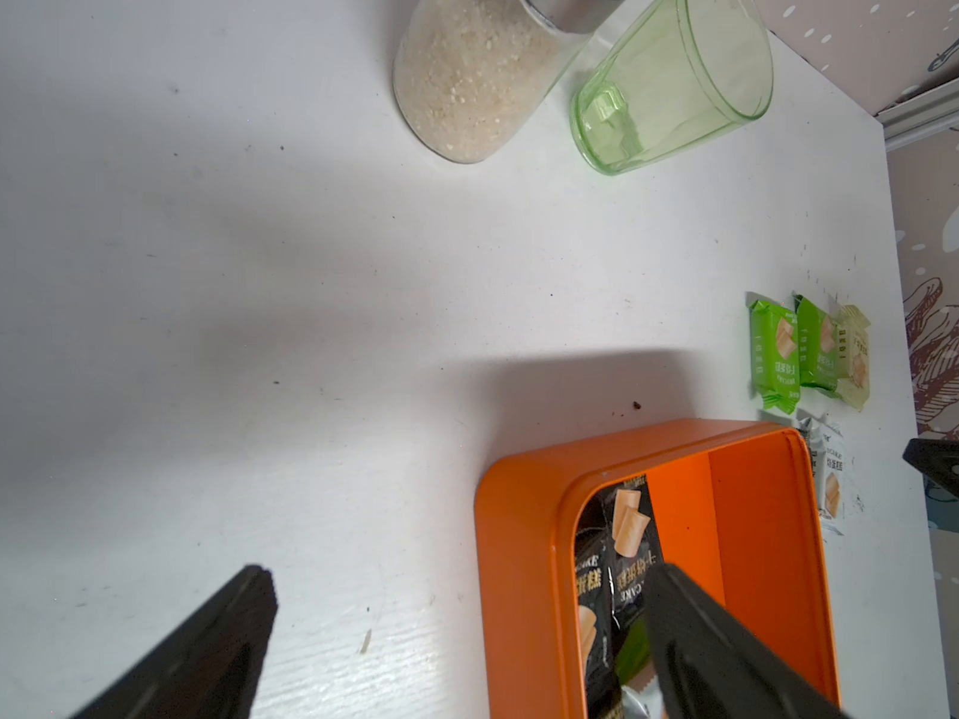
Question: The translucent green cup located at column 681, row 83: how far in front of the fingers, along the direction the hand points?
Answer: That'd be 151 mm.

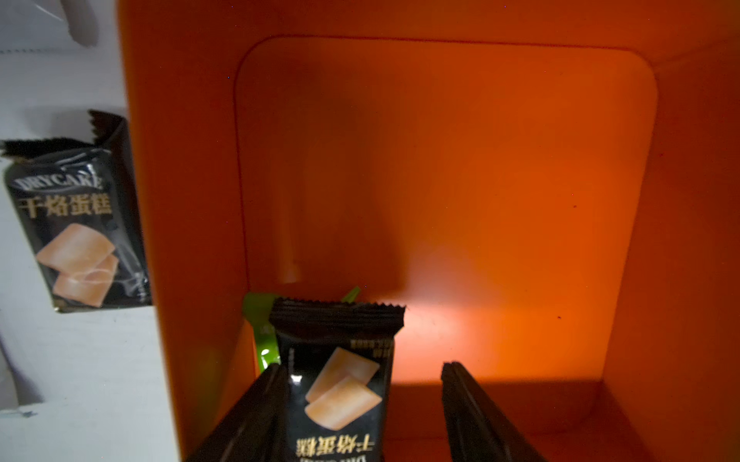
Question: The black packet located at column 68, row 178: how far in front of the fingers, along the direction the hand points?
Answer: That'd be 30 mm.

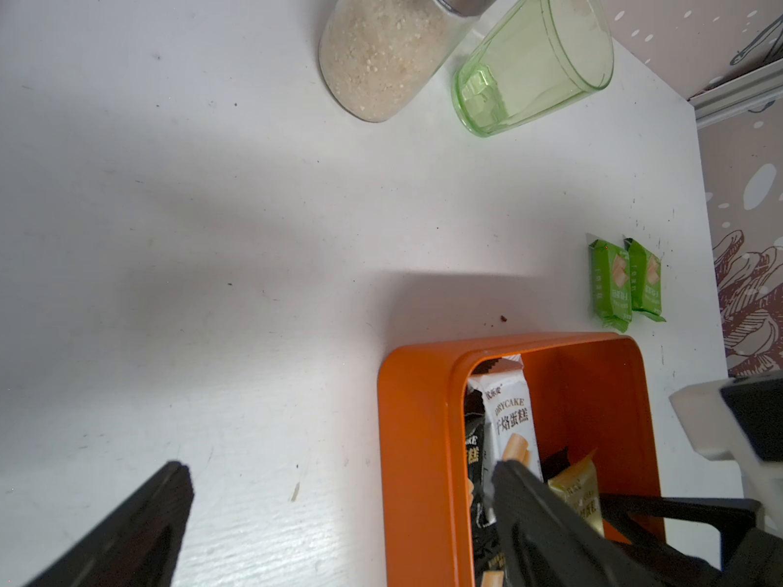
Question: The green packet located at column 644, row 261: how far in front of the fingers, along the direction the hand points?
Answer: That'd be 263 mm.

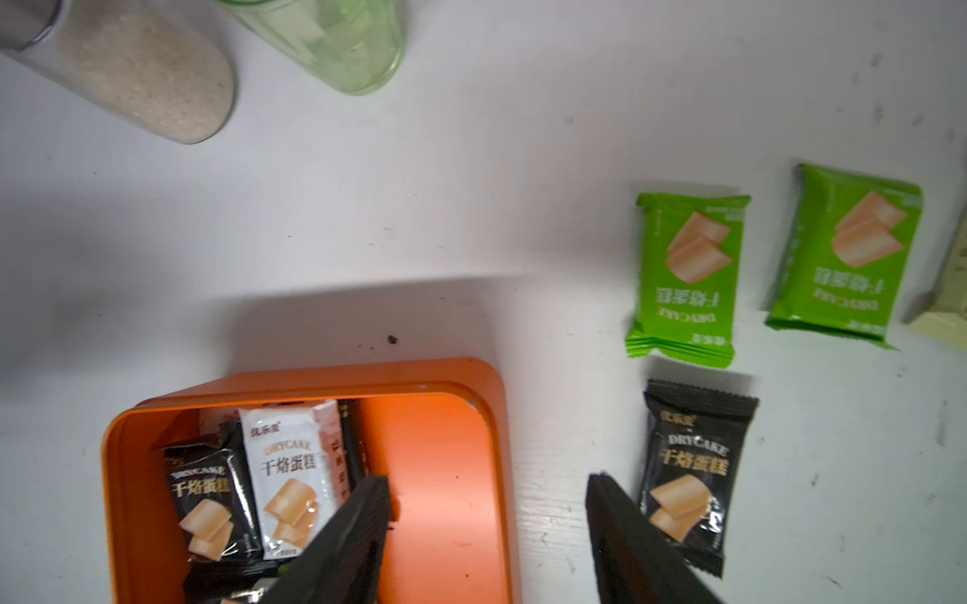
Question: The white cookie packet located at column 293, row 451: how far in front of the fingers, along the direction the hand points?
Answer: That'd be 57 mm.

